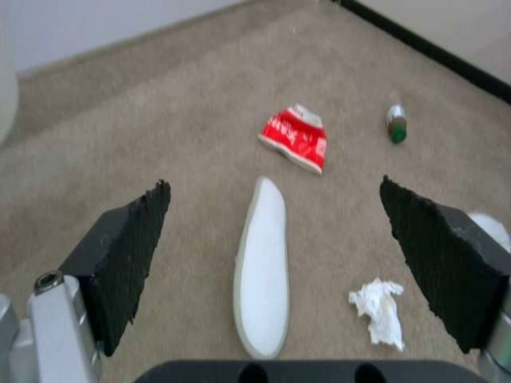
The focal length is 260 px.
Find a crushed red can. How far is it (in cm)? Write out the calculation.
Position in the image: (293, 132)
Opposite edges: (271, 117), (325, 150)
Size in pixels = √((325 − 271)² + (150 − 117)²) = 63 px
Physical size ≈ 14.4 cm
Distance from the camera = focal length × physical size ÷ size in pixels = 260 × 14.4 ÷ 63 = 59.4 cm
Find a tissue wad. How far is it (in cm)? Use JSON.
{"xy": [375, 302], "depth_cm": 43.1}
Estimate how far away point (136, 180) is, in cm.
49.4
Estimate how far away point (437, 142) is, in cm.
81.0
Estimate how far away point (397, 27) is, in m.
1.238
